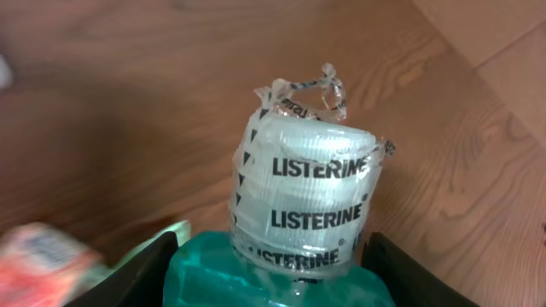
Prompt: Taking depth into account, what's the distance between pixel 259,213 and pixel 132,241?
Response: approximately 8.0 inches

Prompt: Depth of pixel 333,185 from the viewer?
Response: approximately 2.8 inches

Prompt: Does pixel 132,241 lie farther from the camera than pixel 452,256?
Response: no

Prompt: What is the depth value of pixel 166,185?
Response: approximately 10.2 inches

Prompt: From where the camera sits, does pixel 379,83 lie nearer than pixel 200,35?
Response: no

